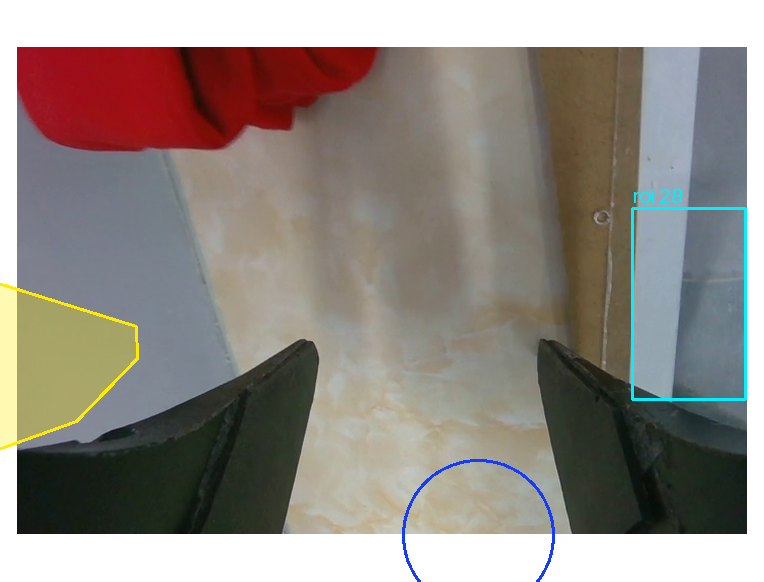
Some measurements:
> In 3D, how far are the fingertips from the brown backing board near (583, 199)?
Measured from the fingertips, the brown backing board near (583, 199) is 6.8 centimeters away.
